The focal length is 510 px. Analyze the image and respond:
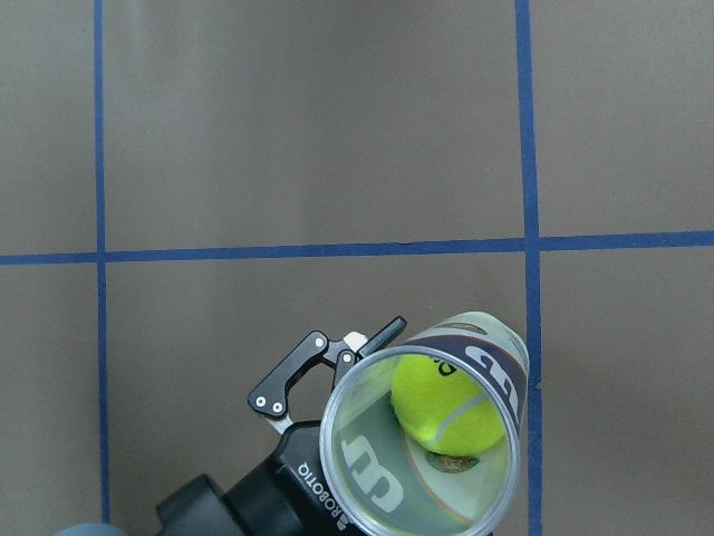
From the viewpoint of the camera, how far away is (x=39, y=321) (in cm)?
53.5

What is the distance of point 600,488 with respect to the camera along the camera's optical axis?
1.194 ft

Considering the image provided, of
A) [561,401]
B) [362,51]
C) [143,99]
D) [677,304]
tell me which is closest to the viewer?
[677,304]

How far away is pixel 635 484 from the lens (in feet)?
1.170

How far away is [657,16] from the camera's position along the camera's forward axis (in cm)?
35.1

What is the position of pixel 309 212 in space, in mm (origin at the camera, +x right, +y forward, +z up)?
(-40, 436, 45)

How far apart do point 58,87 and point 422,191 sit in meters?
0.397

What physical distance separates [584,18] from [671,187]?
13.5 centimetres

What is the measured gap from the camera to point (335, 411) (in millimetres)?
221

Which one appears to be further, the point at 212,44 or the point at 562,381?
the point at 212,44

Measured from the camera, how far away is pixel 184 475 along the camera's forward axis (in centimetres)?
47.8

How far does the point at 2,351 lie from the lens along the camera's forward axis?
55.2 cm

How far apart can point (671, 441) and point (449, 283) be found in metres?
0.185

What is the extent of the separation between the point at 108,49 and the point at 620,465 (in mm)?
573

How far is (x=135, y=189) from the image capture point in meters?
0.495

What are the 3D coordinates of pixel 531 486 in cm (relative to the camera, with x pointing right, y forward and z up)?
(12.8, 37.8, -16.2)

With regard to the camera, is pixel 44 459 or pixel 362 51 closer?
pixel 362 51

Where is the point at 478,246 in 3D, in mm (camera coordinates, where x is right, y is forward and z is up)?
(92, 391, 15)

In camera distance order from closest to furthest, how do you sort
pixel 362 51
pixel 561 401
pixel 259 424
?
pixel 561 401 → pixel 362 51 → pixel 259 424

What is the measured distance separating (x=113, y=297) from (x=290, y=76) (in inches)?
10.74

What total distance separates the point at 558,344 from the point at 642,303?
0.062 meters

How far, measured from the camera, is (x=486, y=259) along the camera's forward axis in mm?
389

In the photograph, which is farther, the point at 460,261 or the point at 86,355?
the point at 86,355
